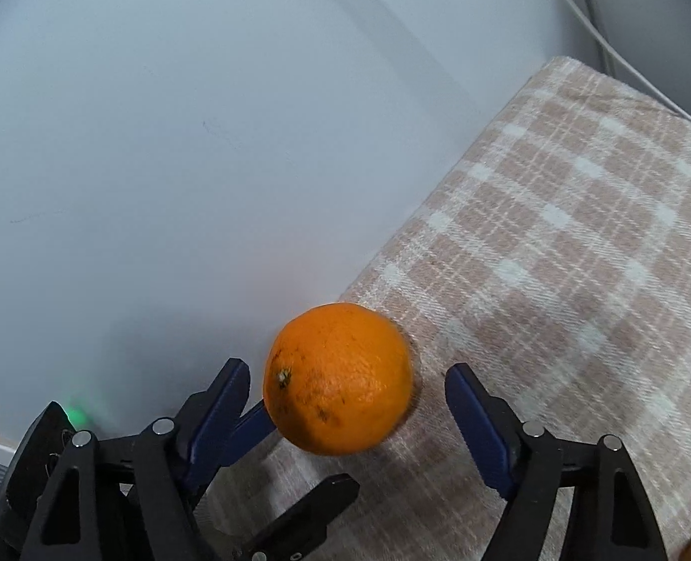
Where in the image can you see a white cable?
[589,26]

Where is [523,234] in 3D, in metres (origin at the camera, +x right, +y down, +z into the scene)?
(0.105, -0.027, 0.160)

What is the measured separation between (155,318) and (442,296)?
0.607 feet

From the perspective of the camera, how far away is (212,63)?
114 millimetres

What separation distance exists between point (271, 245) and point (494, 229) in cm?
13.8

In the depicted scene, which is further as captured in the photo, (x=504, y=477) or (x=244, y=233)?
(x=244, y=233)

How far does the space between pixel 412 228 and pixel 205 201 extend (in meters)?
0.135

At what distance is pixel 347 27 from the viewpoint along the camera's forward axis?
13.0 centimetres

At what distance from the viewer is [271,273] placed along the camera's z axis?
19.9cm

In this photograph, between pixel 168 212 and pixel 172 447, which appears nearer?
pixel 172 447

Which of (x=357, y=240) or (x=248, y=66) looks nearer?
(x=248, y=66)

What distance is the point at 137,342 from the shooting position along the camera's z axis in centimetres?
17.8

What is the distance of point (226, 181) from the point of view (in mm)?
154

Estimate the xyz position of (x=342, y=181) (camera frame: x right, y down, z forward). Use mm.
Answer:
(-1, -61, 184)

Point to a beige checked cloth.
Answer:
[567, 269]

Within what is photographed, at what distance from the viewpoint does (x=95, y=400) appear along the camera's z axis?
0.602 ft

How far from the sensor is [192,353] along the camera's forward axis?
205mm

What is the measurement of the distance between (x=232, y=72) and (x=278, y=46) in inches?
1.08

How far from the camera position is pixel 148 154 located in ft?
0.411
